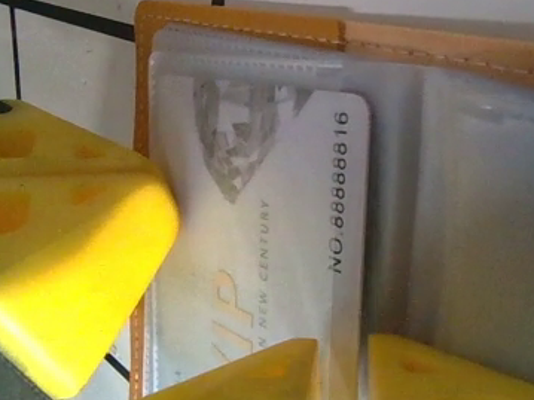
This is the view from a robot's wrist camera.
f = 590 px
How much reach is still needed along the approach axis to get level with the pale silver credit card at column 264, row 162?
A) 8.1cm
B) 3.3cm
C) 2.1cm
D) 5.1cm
C) 2.1cm

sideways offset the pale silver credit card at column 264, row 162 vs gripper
Left by 1.3cm.

